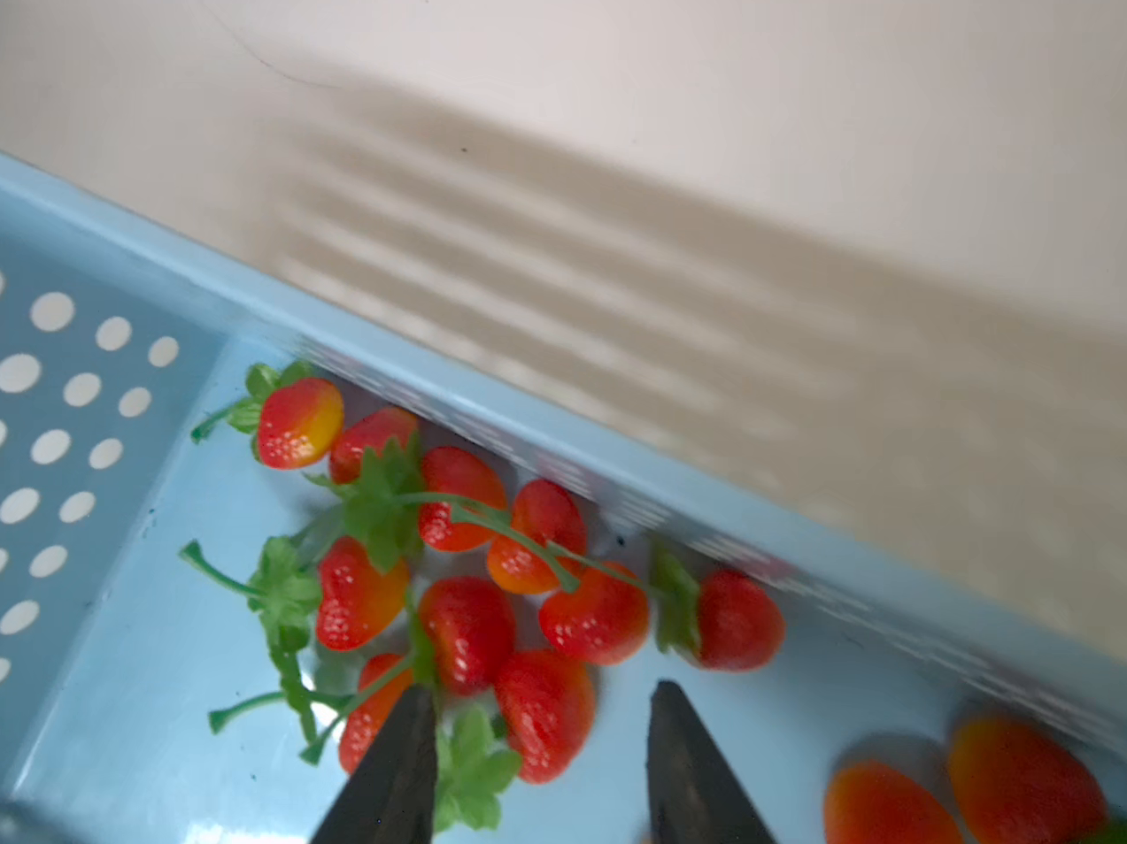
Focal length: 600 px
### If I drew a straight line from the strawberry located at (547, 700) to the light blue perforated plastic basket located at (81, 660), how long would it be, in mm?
My estimate is 136mm.

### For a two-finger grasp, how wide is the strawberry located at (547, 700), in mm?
Around 22mm, I'd say.

